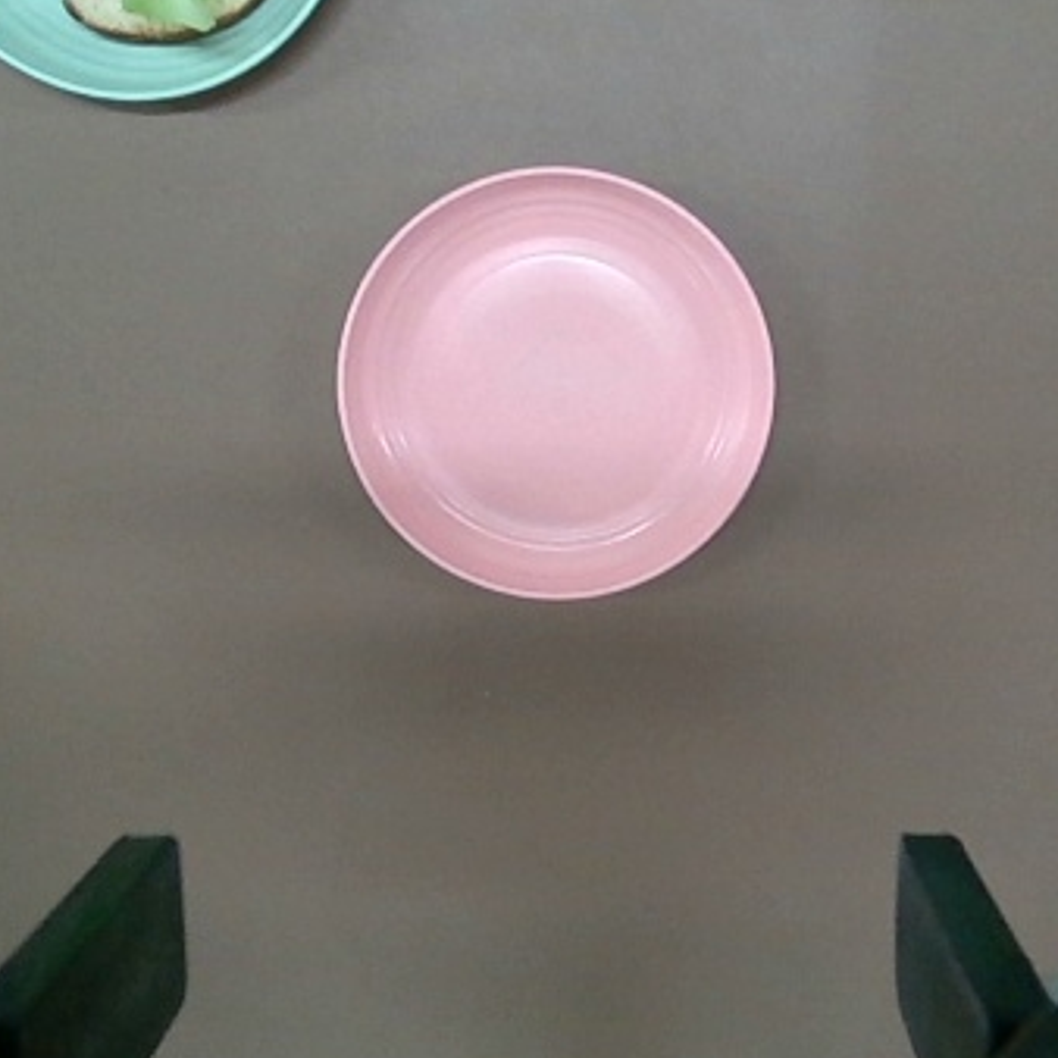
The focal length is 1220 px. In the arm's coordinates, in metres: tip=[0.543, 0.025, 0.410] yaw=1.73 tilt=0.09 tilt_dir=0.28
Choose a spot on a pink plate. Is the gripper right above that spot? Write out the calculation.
Pink plate: pixel (558, 383)
Going straight down, the gripper lands at: (588, 378)
Gap right in the image ~ -0.014 m
Gap up in the image ~ -0.002 m
Image right, in the arm's axes = (cos(yaw), sin(yaw)) = (cos(1.73), sin(1.73)) = (-0.159, 0.987)
Image up, in the arm's axes = (-sin(yaw), cos(yaw)) = (-0.987, -0.159)
Move = gap right * image right + gap up * image up = -0.014 * (-0.159, 0.987) + (-0.002) * (-0.987, -0.159) = (0.004, -0.013) m
New position = tip + move = (0.543, 0.025) + (0.004, -0.013) = (0.547, 0.012) m
Distance to move = sqrt(0.004**2 + (-0.013)**2) = 0.014 m
Lined up (within 0.02 m)? 0.014 < 0.02, so yes
